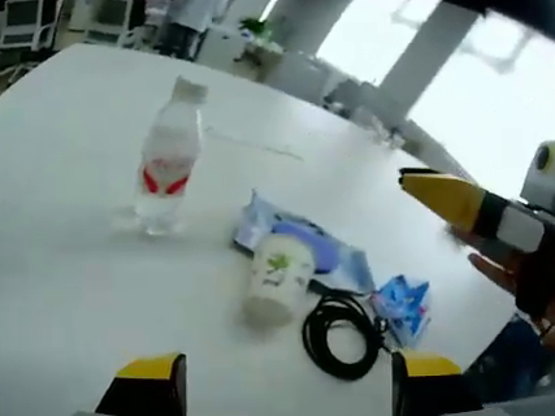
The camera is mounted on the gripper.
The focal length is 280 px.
- For this image, determine the depth of the spot at pixel x=321, y=11.
1: 4011 mm 2: 1212 mm 3: 667 mm 4: 2205 mm
- 1: 4011 mm
- From the camera, how far is the spot at pixel x=191, y=44?
1: 2422 mm 2: 1204 mm
- 1: 2422 mm
- How far is the spot at pixel x=185, y=94 from where the picture was taken?
1: 400 mm 2: 211 mm
- 2: 211 mm
- Which object, the spot at pixel x=471, y=347 or the spot at pixel x=73, y=245, has more distance to the camera?
1: the spot at pixel x=73, y=245 2: the spot at pixel x=471, y=347
- 2: the spot at pixel x=471, y=347
- Are the camera and the spot at pixel x=238, y=44 separated by more than 4700 mm?
1: No 2: Yes
- 1: No
- Give me the range from the camera to the spot at pixel x=213, y=72.
1: 2016 mm 2: 941 mm
- 2: 941 mm
